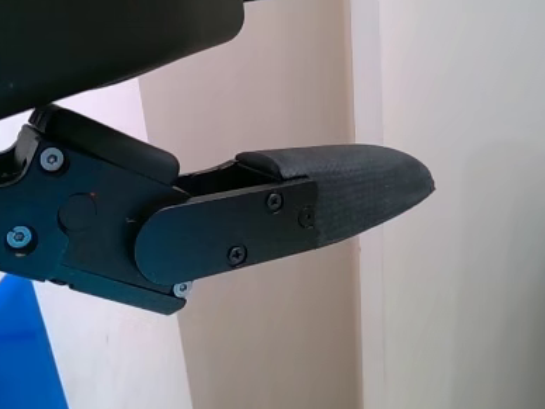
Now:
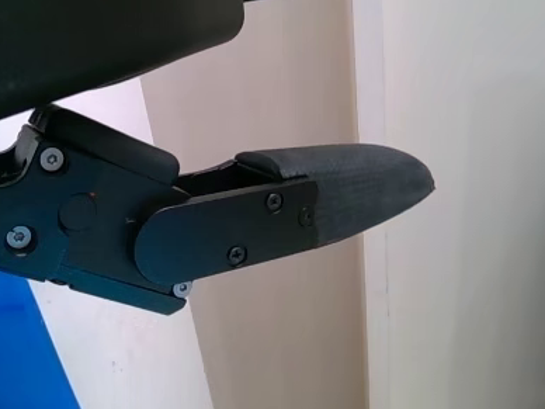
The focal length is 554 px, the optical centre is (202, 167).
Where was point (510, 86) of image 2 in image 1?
[506, 155]
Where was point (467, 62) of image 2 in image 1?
[464, 130]
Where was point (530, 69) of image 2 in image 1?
[524, 139]
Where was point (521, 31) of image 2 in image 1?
[516, 103]
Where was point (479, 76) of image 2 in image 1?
[476, 144]
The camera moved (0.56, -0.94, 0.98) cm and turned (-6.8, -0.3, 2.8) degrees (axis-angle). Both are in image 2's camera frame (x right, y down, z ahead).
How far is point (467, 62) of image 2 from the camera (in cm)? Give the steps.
Same point in image 1: (464, 130)
Lens distortion: small
Corrected for the turn = (464, 130) rotated by (6.8, 0.3, -2.8) degrees = (468, 50)
Disparity in y = 50 - 62 = -12 px
Pixels from centre = 50 - 167 = -117 px
Depth = (focal length * move down - pixels from centre * move ahead) / disparity = (554 * (-0.94) - (-117) * 0.98) / (-12) = (-520.76 - (-114.66)) / (-12) = -406.1 / (-12) = 33.8 cm
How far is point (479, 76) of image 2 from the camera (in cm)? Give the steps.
Same point in image 1: (476, 144)
Lens distortion: small
Corrected for the turn = (476, 144) rotated by (6.8, 0.3, -2.8) degrees = (480, 64)
Disparity in y = 64 - 76 = -12 px
Pixels from centre = 64 - 167 = -103 px
Depth = (focal length * move down - pixels from centre * move ahead) / disparity = (554 * (-0.94) - (-103) * 0.98) / (-12) = (-520.76 - (-100.94)) / (-12) = -419.82 / (-12) = 35.0 cm
